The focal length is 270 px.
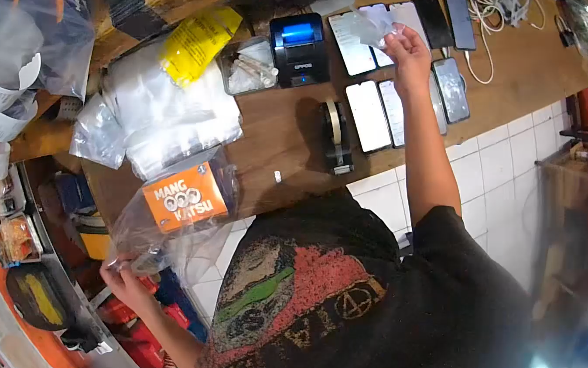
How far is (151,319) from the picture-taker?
0.38m

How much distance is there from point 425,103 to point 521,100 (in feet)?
1.56

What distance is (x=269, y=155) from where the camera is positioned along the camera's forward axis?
650mm

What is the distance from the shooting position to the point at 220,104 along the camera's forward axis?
598mm

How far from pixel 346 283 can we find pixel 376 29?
15.89 inches

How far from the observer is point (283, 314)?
0.24 meters

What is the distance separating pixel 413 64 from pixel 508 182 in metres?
1.70

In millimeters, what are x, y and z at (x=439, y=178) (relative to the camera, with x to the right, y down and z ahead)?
(232, -5, 387)

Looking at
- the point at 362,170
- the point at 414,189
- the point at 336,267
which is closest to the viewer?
the point at 336,267

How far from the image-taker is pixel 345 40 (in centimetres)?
55.4

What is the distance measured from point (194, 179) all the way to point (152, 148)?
198mm

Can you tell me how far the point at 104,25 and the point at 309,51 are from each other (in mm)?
408

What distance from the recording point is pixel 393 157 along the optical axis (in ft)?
2.04

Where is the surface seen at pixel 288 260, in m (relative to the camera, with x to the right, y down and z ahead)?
(-0.008, 0.098, 0.335)

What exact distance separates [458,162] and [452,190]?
1.32 metres

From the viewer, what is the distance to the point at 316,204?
1.791ft

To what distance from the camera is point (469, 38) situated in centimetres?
52.9

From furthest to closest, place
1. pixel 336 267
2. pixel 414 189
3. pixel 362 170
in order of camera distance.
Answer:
pixel 362 170 > pixel 414 189 > pixel 336 267

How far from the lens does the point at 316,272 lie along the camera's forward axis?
270 mm

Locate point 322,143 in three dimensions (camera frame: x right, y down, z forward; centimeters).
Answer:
(6.5, -9.3, 61.3)

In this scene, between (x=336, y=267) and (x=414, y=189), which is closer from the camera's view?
(x=336, y=267)

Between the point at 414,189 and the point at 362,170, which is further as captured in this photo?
the point at 362,170
